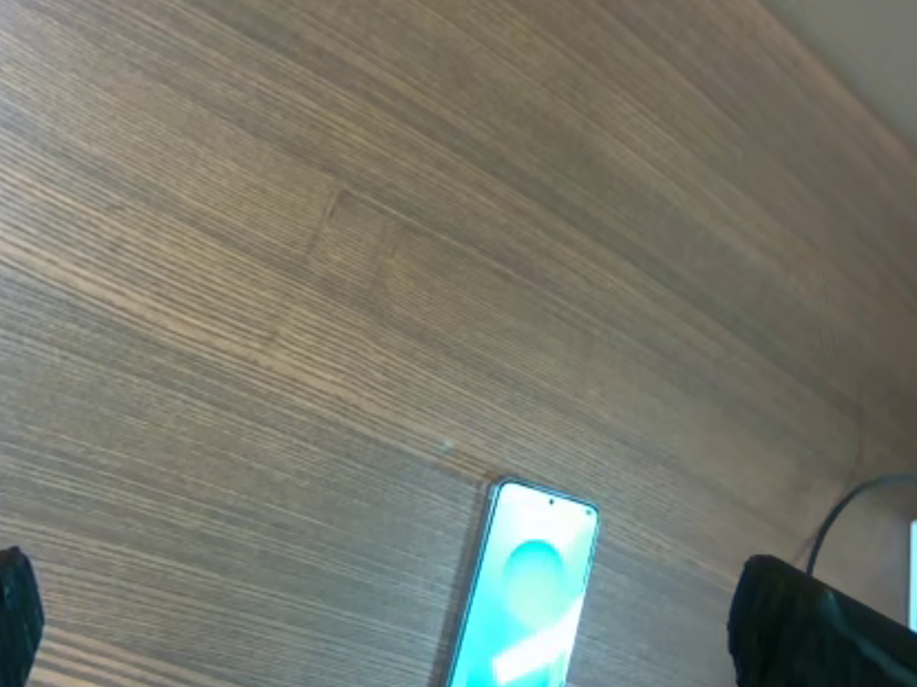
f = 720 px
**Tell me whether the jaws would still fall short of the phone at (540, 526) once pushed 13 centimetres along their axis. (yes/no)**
Yes

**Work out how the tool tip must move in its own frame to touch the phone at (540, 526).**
7.5 centimetres to the right / 18.0 centimetres down / 22.1 centimetres forward

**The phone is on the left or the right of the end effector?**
Right

